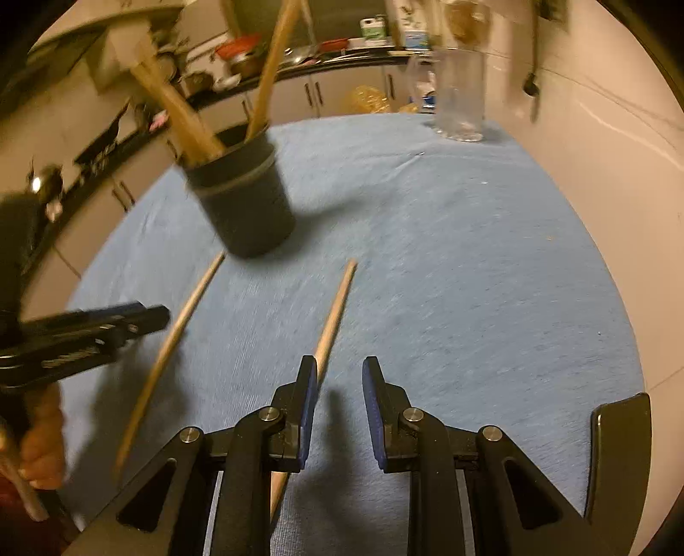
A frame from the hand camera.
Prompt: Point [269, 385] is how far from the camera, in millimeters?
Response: 152

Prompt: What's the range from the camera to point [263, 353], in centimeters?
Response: 16.6

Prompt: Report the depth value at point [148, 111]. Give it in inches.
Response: 41.7

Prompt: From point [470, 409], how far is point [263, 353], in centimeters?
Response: 13.3

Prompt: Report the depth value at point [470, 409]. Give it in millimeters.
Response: 123

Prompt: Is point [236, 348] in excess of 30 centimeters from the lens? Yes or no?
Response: no

